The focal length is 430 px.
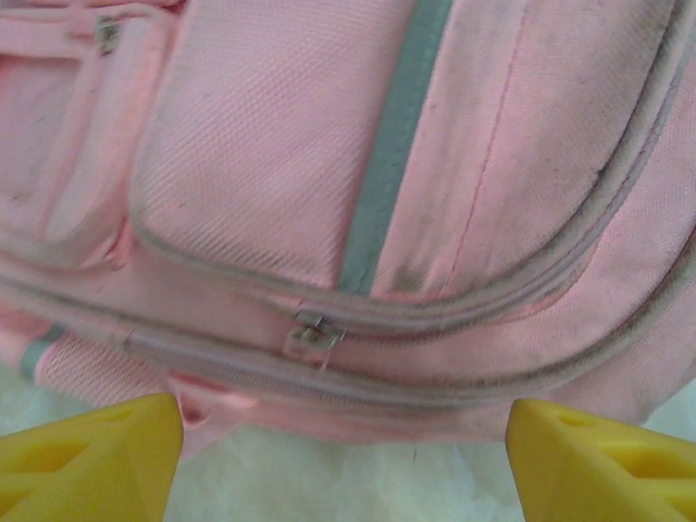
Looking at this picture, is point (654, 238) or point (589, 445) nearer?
point (589, 445)

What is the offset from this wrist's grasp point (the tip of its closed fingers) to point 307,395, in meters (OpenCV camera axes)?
(-0.012, 0.010, 0.052)

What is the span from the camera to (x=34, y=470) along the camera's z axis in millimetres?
72

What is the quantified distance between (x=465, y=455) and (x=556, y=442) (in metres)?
0.14

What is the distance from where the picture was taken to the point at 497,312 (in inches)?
4.62

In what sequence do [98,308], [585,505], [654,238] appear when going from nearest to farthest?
[585,505]
[654,238]
[98,308]

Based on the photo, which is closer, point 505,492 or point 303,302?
point 303,302

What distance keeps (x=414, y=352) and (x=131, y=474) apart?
0.271 feet

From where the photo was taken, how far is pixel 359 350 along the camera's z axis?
13.5cm

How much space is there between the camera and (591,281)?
0.394ft

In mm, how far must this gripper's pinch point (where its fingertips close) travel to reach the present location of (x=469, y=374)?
53

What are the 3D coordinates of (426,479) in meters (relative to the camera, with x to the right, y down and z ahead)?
(0.040, 0.101, 0.199)

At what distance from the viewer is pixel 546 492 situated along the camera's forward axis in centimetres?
7.8

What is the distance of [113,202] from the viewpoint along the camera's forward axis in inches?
6.36

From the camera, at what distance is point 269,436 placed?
0.736 ft

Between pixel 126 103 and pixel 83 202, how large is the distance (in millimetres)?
43

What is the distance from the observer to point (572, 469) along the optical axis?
0.229 ft

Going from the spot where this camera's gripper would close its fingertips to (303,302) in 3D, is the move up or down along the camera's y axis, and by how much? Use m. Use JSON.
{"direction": "up", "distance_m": 0.023}

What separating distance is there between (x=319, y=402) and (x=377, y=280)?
0.178ft

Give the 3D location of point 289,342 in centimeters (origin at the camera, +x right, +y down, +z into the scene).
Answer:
(-1.6, 2.5, 13.8)

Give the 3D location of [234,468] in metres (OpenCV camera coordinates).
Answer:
(-0.057, 0.109, 0.227)

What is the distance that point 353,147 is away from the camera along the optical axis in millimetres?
129

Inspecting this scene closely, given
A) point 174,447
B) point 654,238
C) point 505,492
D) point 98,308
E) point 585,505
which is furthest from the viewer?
point 505,492

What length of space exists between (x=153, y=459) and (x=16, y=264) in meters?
0.15

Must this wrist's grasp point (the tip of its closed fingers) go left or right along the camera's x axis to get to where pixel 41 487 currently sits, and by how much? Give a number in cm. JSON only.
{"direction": "left", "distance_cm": 4.2}

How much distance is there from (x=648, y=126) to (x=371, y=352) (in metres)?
0.10

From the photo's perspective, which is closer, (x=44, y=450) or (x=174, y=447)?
(x=44, y=450)
